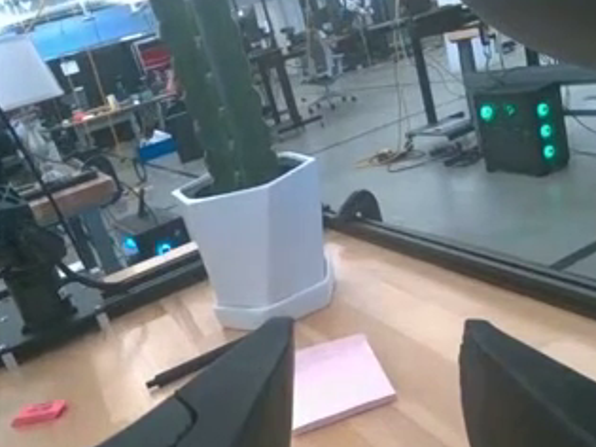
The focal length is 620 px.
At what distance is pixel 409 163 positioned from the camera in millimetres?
4562

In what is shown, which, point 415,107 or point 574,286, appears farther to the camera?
point 415,107

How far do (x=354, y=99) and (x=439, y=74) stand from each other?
682 mm

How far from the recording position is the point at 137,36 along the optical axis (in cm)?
449.2

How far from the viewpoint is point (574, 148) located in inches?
148.84

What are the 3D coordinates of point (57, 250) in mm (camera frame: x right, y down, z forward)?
(-275, 32, 717)

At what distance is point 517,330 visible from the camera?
1.466 ft

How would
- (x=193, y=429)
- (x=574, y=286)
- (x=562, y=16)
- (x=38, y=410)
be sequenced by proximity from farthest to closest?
(x=38, y=410) > (x=574, y=286) > (x=562, y=16) > (x=193, y=429)

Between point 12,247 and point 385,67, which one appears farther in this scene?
point 385,67

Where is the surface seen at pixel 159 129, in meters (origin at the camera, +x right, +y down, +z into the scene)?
(-0.927, -0.625, 4.245)

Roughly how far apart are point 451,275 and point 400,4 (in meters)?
4.288

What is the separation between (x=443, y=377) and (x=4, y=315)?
22.96 inches

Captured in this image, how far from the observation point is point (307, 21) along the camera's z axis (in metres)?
4.731

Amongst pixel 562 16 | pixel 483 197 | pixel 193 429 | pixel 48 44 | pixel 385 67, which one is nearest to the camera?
pixel 193 429

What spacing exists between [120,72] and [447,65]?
2422 mm

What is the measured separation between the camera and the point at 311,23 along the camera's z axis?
15.556ft

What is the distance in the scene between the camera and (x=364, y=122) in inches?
188.20

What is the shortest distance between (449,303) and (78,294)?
47.2 cm

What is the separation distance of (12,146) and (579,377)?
2.437ft

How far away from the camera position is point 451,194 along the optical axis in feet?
11.930

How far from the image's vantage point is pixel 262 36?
4.696 meters

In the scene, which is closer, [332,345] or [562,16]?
[562,16]

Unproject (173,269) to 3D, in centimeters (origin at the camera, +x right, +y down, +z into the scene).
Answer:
(-15.8, 6.0, 79.2)
